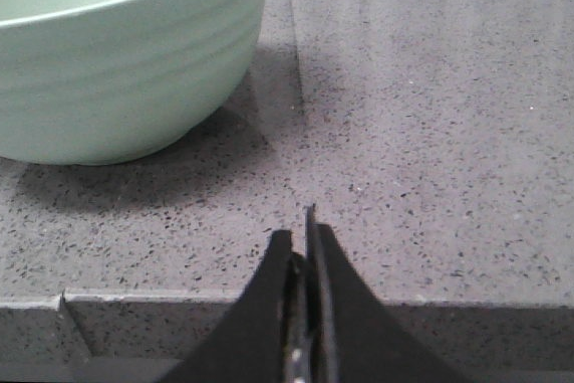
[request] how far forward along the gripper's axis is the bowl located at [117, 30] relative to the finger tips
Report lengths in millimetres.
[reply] around 83 millimetres
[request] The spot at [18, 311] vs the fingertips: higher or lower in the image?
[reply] lower
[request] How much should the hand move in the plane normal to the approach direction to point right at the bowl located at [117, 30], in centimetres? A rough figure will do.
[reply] left: 7 centimetres and up: 4 centimetres
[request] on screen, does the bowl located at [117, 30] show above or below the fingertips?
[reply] above
